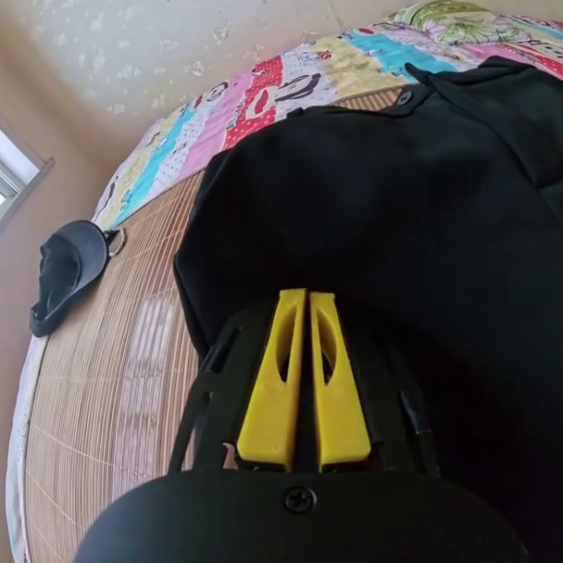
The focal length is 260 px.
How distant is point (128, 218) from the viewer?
0.481 m

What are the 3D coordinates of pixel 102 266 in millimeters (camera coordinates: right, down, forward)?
(-312, -30, 400)

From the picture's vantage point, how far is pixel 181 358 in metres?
0.208

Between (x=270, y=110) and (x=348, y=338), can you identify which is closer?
(x=348, y=338)

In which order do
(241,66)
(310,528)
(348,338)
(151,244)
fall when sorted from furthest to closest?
(241,66), (151,244), (348,338), (310,528)

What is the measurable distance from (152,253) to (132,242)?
0.303ft

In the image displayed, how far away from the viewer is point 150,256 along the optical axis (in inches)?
13.22

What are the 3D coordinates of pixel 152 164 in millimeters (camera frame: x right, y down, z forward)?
(-356, -318, 634)

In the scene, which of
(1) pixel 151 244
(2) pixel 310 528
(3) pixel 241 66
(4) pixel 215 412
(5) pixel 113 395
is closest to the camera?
(2) pixel 310 528

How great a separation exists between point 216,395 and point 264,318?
3.9 cm

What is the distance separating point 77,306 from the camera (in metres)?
0.391

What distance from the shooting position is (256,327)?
0.100 meters

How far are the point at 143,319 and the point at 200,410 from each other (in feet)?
0.778

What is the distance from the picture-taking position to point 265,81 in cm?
59.9

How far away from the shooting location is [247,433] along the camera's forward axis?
0.207 ft

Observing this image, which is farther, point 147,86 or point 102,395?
point 147,86

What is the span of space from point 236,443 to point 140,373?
0.700 feet

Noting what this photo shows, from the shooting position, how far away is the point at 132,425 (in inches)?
7.80

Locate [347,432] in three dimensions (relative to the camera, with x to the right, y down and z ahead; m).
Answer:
(0.017, 0.041, 0.062)

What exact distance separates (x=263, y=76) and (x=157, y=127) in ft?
1.664

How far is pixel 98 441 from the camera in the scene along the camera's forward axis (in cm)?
21.0

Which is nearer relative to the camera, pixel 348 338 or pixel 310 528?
pixel 310 528

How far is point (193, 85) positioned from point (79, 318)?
0.995 m
